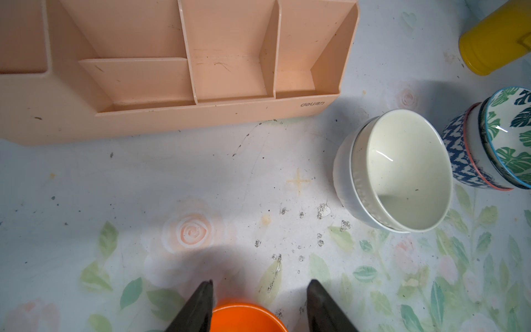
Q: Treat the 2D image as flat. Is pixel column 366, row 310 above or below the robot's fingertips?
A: In the 2D image, pixel column 366, row 310 is below the robot's fingertips.
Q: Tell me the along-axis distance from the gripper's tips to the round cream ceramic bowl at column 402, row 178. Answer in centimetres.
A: The approach-axis offset between the TCP and the round cream ceramic bowl at column 402, row 178 is 13.4 cm.
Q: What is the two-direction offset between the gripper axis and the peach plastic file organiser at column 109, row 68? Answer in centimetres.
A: To line the gripper up with the peach plastic file organiser at column 109, row 68 in its own frame, it should move 11.8 cm left and 9.2 cm up.
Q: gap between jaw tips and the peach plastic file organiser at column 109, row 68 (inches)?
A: The distance from the fingertips to the peach plastic file organiser at column 109, row 68 is 7.2 in.
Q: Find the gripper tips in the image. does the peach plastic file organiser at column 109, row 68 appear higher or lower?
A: The peach plastic file organiser at column 109, row 68 is higher in the image.
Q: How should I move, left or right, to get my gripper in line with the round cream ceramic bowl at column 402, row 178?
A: To reach the round cream ceramic bowl at column 402, row 178, the hand has to go right.
